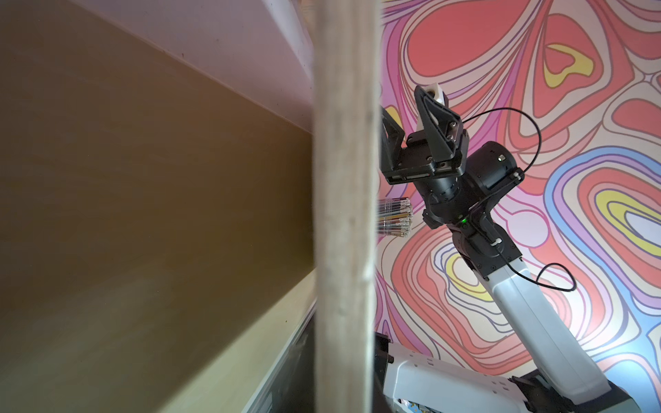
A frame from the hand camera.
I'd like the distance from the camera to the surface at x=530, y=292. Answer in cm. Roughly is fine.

33

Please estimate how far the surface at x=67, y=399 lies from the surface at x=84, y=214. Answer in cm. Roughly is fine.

8

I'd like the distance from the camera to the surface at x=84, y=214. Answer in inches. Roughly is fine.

4

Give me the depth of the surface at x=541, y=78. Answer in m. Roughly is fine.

0.55

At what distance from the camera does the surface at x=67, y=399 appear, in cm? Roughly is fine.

11

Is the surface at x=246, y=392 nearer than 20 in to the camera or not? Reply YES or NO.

YES

